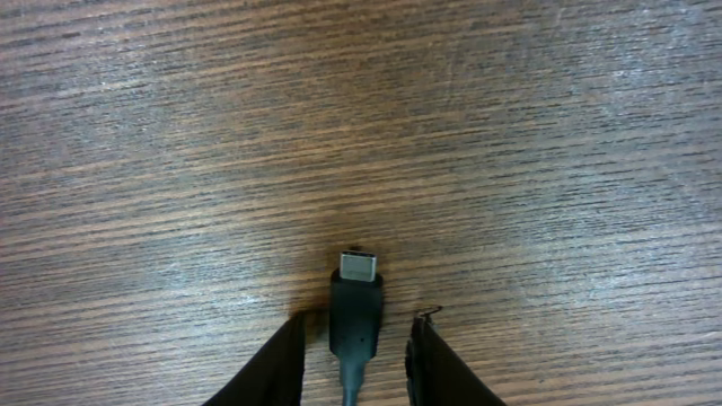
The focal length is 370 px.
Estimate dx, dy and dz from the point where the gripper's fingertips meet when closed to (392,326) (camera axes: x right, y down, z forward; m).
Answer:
(0.009, -0.002, 0.001)

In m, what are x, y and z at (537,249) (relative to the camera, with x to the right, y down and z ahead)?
(0.043, 0.011, 0.088)

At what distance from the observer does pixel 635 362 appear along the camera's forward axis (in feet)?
0.34

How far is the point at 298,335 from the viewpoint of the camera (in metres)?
0.09

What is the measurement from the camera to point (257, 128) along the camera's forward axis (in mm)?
75

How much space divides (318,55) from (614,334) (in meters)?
0.10

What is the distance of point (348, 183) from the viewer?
0.261ft

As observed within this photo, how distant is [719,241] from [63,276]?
0.520ft

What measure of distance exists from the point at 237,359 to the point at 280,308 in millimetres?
21

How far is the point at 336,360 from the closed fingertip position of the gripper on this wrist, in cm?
1.1

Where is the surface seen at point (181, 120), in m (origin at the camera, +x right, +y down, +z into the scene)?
(-0.036, -0.017, 0.073)

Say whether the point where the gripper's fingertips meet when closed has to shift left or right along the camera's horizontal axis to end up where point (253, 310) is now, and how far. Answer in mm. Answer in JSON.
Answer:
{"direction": "left", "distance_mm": 26}

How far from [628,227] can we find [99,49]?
0.12 m

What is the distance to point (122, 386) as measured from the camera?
102mm

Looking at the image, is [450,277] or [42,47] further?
[450,277]

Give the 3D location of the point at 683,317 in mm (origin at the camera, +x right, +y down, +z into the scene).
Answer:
(87, 31, 97)

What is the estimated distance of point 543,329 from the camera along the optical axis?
98 millimetres

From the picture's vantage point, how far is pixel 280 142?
0.08 metres

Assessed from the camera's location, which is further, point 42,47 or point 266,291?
point 266,291

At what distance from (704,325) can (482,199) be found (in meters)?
0.08

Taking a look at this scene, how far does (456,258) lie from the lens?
3.46 inches

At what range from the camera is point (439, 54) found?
0.229 feet

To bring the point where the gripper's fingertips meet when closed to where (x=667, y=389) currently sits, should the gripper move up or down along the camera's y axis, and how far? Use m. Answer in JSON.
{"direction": "down", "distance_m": 0.021}
